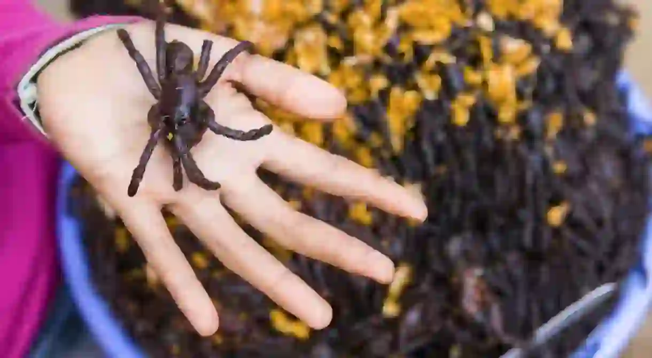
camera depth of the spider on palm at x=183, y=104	456 mm
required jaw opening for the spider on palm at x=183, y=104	53 mm
